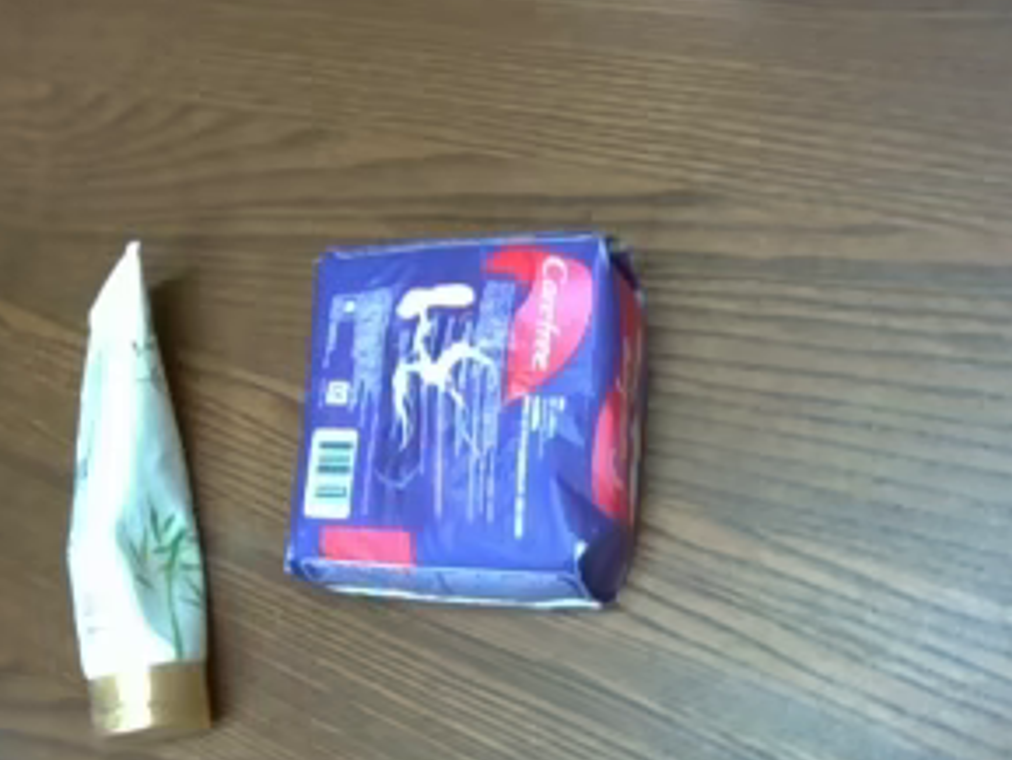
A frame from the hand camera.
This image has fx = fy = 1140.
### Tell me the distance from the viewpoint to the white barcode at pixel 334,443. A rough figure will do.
42 cm

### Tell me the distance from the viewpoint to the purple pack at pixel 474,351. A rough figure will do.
40 cm

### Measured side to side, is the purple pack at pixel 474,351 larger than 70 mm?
yes

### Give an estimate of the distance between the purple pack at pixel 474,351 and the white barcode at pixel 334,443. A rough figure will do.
6 cm

